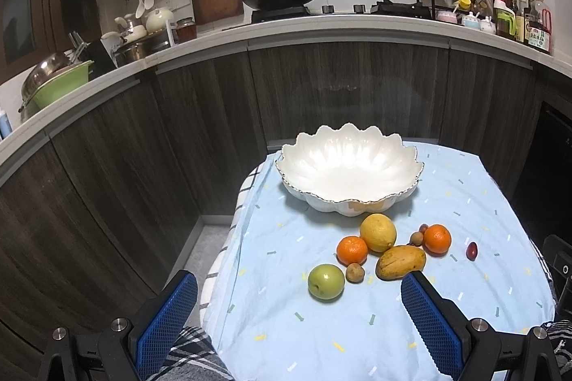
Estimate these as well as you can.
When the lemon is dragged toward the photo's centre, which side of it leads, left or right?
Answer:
left
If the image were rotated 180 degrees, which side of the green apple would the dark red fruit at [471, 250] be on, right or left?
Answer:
left
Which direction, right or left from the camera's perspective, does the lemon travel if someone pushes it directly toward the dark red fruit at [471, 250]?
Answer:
right
